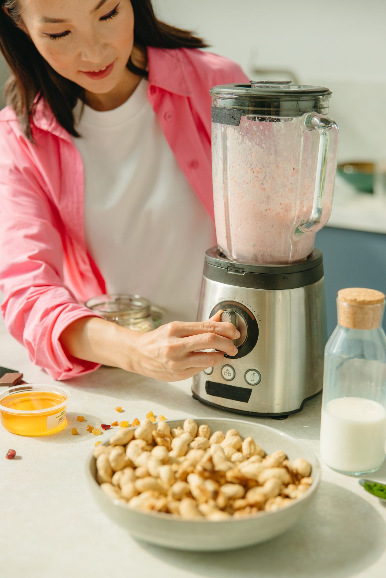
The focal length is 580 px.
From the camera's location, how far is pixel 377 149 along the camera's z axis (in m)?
2.26

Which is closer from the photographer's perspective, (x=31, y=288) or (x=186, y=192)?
(x=31, y=288)

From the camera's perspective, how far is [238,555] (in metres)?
0.60

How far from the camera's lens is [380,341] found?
701 millimetres

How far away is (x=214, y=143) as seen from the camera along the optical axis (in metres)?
0.94

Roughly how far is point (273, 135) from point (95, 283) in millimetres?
621

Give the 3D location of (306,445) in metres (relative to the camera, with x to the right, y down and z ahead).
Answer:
(0.16, 0.22, 0.80)

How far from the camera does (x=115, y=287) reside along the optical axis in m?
1.32

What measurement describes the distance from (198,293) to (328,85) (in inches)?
54.7

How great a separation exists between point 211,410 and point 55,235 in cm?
47

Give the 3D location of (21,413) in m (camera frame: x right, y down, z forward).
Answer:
(-0.24, 0.18, 0.83)

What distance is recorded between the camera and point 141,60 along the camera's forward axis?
47.6 inches

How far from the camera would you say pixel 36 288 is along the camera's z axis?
1.01 meters

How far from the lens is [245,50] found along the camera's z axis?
102 inches

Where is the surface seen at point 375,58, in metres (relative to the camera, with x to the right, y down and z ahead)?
(0.71, -0.89, 2.24)

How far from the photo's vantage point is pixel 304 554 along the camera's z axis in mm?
596

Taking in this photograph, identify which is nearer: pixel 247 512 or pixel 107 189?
pixel 247 512

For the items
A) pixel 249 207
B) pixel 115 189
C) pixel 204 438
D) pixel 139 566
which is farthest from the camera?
pixel 115 189

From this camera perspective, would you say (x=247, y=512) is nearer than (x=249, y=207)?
Yes

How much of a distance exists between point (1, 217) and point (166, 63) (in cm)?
46

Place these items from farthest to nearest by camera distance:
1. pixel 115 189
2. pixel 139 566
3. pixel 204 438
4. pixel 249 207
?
1. pixel 115 189
2. pixel 249 207
3. pixel 204 438
4. pixel 139 566

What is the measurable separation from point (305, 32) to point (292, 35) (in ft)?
0.21

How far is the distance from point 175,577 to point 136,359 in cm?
39
